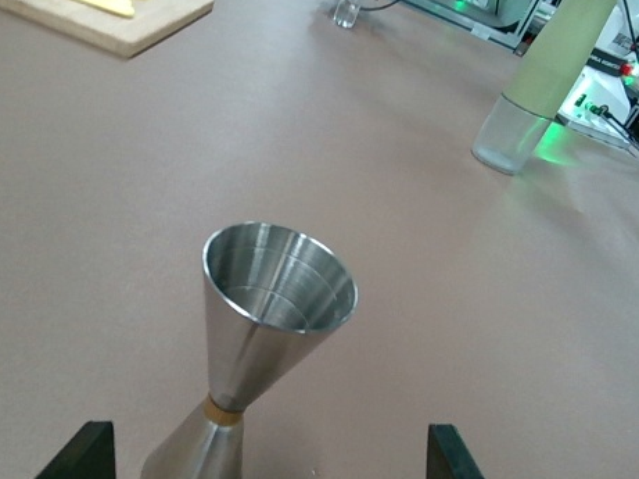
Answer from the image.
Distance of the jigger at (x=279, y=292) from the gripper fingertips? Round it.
about 4 cm

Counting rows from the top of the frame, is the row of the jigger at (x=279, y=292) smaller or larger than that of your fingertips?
smaller

